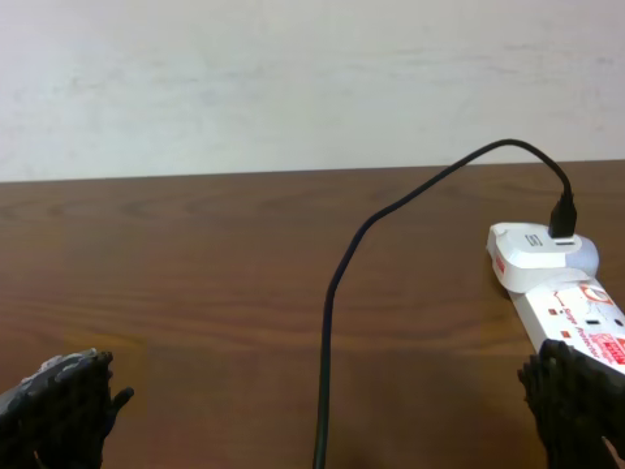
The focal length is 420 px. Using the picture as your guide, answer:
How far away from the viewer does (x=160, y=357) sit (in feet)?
1.09

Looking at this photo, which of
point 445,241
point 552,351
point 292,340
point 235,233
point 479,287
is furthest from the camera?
point 235,233

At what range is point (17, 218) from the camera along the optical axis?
0.58 meters

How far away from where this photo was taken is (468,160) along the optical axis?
1.864 ft

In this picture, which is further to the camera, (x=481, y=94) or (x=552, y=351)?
(x=481, y=94)

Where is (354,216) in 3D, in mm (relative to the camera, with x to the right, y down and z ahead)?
(49, -20, 491)

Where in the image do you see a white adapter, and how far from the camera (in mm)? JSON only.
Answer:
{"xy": [533, 250], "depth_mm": 313}

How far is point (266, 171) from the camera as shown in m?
0.64

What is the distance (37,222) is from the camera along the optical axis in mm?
568

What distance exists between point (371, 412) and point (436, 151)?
424 millimetres

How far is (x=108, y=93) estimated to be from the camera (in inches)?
23.39

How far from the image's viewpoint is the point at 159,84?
0.58 m

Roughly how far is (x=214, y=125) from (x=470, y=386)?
0.48 meters

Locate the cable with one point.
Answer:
(327, 378)

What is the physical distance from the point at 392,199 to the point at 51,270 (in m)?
0.40

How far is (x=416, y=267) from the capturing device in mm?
397

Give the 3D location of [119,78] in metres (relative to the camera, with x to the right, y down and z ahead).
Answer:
(-0.269, -0.217, 0.582)

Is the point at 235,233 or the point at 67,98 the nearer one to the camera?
the point at 235,233

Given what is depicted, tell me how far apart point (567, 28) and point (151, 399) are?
593 millimetres
